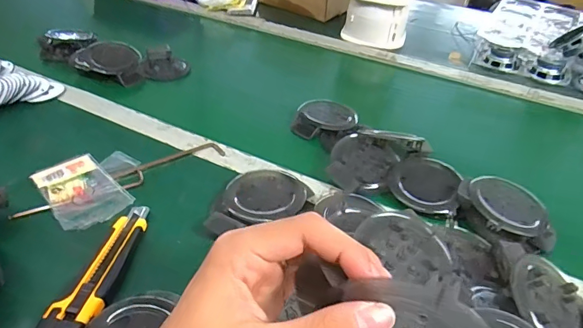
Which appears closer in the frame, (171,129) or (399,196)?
(399,196)

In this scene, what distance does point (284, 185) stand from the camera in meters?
0.469

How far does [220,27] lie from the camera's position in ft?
3.273

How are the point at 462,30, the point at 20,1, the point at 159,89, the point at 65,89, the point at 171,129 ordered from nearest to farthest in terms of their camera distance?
the point at 171,129, the point at 65,89, the point at 462,30, the point at 159,89, the point at 20,1

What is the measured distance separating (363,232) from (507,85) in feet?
1.770

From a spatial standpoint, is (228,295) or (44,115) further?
(44,115)

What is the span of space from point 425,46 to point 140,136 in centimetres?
63.9

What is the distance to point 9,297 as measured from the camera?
0.357 metres

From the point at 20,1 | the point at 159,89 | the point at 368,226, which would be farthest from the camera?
the point at 20,1

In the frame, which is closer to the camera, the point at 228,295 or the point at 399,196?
the point at 228,295

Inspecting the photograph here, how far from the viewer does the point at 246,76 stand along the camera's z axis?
1.075m

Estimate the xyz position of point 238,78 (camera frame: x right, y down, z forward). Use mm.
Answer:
(-138, -225, 1075)

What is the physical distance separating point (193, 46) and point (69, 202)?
0.675 m

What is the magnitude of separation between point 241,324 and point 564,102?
746mm

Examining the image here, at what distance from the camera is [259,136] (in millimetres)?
1137

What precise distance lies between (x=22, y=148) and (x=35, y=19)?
60.47 inches

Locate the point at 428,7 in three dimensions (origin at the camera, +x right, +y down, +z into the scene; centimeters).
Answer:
(35.5, -40.7, 105.6)

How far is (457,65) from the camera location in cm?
82.6

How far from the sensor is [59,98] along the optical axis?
614mm

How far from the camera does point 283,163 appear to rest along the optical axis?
1.142m

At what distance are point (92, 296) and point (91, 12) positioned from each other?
104.7 centimetres

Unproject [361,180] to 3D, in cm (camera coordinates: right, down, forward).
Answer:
(8.6, 2.1, 50.1)

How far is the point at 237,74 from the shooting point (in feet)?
3.509
